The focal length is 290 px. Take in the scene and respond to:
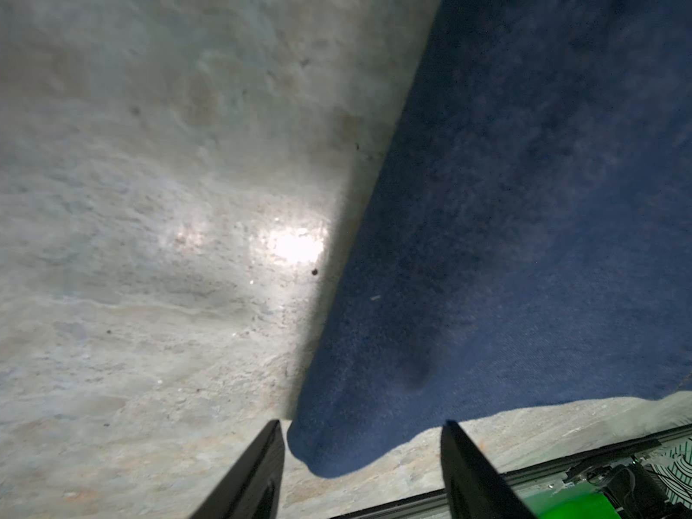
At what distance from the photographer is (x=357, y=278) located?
10.2 cm

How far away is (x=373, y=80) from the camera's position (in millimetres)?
71

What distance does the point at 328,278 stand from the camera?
0.104 meters

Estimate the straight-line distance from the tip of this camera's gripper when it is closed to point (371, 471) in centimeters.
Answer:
16.8

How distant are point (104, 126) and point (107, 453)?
0.139m

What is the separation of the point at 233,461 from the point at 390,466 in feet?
0.421

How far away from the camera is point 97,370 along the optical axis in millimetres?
106

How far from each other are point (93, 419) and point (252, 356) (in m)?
0.066

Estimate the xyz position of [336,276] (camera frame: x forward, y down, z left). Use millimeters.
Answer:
(104, 6, 3)

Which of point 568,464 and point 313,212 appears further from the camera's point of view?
point 568,464

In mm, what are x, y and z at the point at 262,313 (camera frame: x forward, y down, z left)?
(107, 18, 30)

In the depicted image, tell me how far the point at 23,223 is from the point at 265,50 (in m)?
0.069

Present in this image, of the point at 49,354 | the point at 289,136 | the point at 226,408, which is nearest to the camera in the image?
the point at 289,136

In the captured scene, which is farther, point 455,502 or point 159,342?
point 159,342

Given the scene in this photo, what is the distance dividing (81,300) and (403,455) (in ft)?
0.731

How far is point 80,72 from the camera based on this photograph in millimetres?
60

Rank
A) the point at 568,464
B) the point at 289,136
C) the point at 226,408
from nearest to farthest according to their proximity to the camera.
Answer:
the point at 289,136 < the point at 226,408 < the point at 568,464

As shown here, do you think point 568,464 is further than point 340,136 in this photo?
Yes

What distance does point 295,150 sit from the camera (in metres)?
0.077

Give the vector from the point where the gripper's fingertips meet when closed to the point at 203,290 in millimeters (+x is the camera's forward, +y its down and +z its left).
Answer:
(2, -42, 51)

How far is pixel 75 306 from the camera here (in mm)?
90

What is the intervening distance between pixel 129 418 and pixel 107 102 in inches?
4.61

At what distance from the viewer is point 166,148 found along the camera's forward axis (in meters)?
0.071

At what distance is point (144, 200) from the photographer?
0.077 meters

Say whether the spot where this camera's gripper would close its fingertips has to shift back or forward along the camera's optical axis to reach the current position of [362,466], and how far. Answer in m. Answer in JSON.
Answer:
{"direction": "forward", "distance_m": 0.080}

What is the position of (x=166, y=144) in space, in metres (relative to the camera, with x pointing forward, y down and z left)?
(0.070, -0.025, 0.041)

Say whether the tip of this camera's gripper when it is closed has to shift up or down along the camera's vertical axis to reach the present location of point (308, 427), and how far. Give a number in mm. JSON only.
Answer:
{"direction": "down", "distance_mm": 27}
